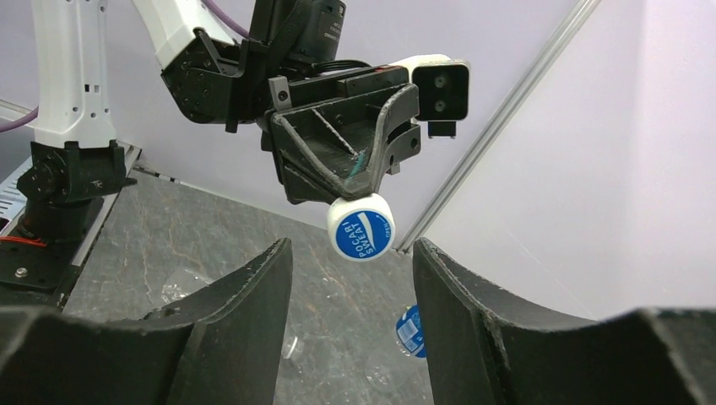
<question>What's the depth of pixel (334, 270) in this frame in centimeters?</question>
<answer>76.0 cm</answer>
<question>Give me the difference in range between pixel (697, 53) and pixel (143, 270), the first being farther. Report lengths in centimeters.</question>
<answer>10.6 cm</answer>
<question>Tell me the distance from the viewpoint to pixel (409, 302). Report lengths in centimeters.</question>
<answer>80.7 cm</answer>
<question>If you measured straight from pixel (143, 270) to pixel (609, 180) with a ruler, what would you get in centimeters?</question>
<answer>79.3 cm</answer>
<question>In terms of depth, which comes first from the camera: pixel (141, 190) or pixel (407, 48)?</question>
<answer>pixel (141, 190)</answer>
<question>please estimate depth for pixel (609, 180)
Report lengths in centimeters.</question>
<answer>66.9 cm</answer>
